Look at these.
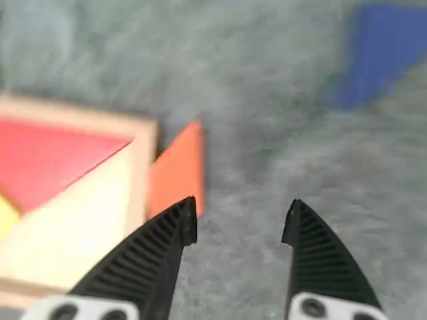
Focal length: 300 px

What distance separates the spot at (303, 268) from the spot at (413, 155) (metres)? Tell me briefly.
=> Approximately 0.11 m.
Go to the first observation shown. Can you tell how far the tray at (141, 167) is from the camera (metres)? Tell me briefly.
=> About 0.15 m.
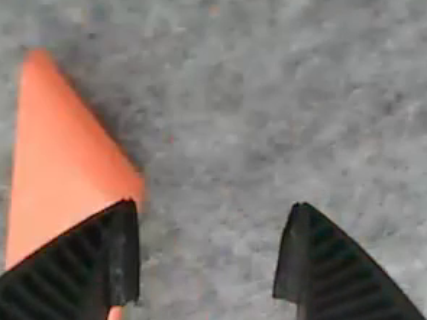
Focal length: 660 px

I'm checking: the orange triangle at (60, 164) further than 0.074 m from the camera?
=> yes
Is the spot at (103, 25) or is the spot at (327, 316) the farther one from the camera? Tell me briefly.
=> Probably the spot at (103, 25).
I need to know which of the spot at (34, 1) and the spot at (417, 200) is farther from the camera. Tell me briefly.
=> The spot at (417, 200) is deeper.
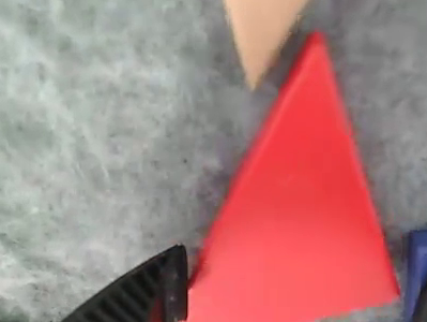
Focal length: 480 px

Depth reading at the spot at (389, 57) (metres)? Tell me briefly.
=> Somewhere near 0.10 m.
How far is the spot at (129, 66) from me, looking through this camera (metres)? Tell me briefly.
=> Roughly 0.10 m from the viewpoint.
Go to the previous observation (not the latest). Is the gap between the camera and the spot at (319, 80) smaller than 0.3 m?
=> yes
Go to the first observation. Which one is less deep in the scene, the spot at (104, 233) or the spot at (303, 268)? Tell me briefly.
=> Looks like the spot at (303, 268).
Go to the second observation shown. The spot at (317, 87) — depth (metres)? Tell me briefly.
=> The spot at (317, 87) sits about 0.13 m away.
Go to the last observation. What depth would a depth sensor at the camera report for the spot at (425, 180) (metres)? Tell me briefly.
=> It's roughly 0.11 m from the lens.
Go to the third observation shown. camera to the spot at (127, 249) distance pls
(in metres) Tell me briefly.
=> It's roughly 0.12 m from the lens.
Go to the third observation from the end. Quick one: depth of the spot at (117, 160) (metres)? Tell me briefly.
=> It's about 0.15 m away.
